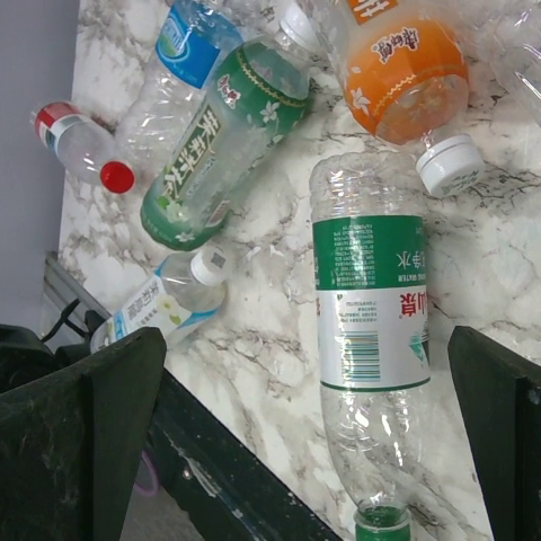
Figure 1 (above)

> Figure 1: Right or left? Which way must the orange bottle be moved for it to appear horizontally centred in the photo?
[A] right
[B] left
B
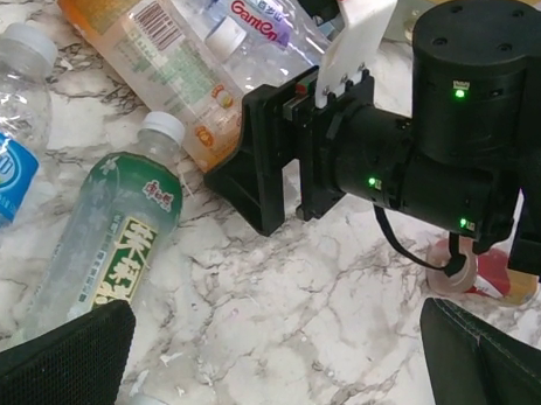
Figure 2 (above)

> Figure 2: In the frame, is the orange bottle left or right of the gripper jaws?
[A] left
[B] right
A
